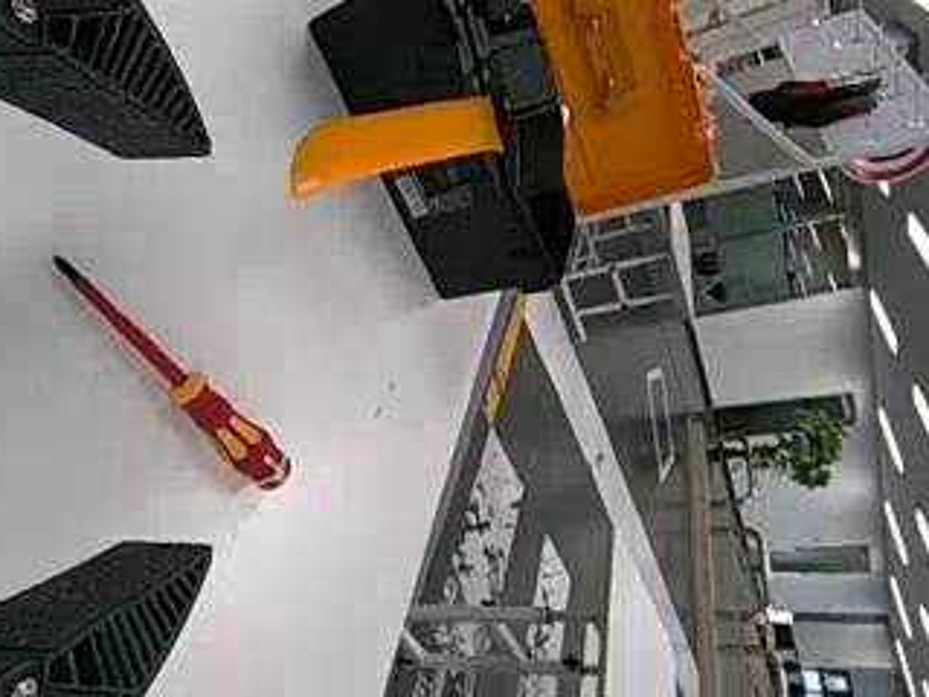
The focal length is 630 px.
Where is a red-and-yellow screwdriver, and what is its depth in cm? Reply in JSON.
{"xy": [248, 448], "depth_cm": 41.3}
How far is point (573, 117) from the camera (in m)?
0.80
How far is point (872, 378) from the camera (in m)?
8.49
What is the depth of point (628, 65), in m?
0.74
